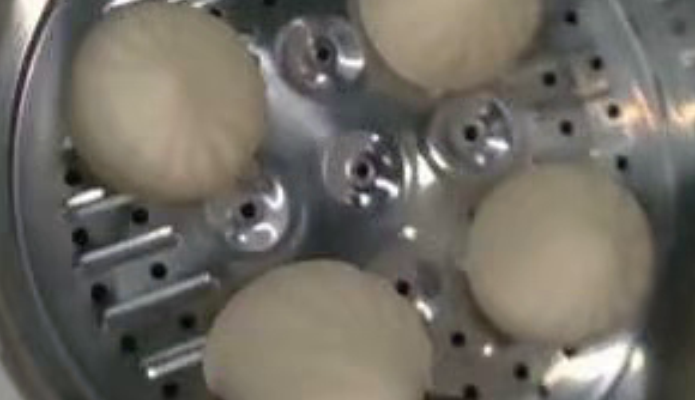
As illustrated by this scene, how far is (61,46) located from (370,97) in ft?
0.416

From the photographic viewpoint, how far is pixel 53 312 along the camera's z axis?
0.296 metres

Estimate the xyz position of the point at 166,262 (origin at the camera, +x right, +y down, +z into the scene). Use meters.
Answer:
(-0.073, 0.025, 0.316)

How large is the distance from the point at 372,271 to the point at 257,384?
0.377 ft

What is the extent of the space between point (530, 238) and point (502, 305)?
0.094 feet

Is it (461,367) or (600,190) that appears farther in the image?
(461,367)

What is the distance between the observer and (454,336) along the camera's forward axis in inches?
13.33

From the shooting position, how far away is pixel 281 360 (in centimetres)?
22.9

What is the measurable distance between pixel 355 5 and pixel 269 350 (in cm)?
17.3

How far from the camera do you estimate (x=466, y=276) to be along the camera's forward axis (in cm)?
33.8

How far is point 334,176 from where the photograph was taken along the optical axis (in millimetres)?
335

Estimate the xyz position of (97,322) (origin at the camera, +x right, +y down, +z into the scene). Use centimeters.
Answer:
(-9.8, 4.8, 30.5)

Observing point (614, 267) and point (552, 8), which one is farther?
point (552, 8)

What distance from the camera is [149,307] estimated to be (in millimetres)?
312

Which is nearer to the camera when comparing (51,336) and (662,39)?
(51,336)

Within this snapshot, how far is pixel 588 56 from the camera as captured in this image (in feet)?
1.196

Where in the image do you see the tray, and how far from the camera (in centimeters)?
[363,176], 33.7 centimeters

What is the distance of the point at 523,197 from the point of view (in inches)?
12.07
